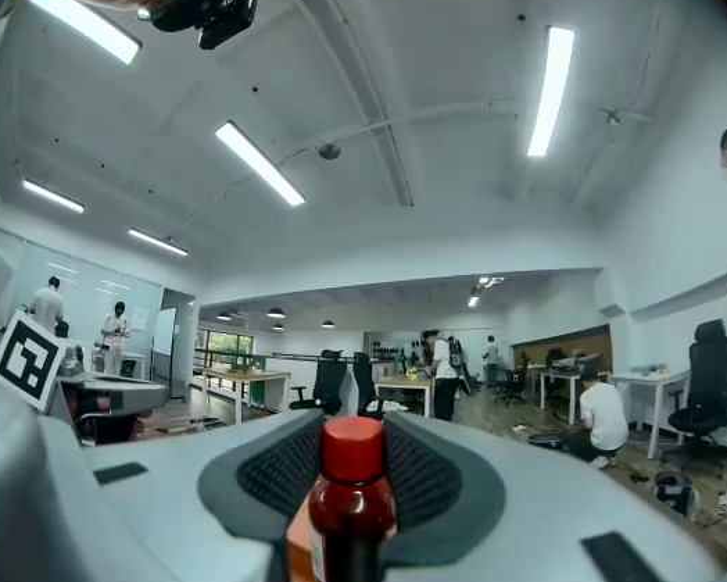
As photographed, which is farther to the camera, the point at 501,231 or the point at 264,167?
the point at 501,231

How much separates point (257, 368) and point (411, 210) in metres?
3.41

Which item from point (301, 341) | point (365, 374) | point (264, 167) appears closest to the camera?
point (264, 167)

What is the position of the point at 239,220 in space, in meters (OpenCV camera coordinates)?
(-2.513, -1.486, 3.815)

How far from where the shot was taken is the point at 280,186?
2093 millimetres

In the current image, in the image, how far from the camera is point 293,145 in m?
2.35

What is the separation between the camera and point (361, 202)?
3.40 metres

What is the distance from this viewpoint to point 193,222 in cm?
370.7

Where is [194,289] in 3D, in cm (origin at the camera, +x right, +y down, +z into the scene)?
(-439.0, -11.2, 456.3)

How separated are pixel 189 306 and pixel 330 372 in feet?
15.05

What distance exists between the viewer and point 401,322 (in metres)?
5.34

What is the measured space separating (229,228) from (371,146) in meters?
3.47

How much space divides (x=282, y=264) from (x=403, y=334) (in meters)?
3.34

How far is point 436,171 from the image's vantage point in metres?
2.62

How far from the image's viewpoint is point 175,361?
160.70 inches

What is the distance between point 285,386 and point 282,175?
2.97m

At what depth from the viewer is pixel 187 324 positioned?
14.272 feet

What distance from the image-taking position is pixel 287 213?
12.032 feet

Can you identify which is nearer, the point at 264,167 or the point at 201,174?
the point at 264,167

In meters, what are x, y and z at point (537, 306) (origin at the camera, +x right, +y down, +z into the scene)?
(4.054, 0.281, 4.085)

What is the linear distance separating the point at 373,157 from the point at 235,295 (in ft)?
12.88

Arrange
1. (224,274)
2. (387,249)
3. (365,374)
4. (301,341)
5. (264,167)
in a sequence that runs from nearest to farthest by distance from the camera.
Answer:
(264,167)
(365,374)
(387,249)
(224,274)
(301,341)

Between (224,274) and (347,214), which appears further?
(224,274)
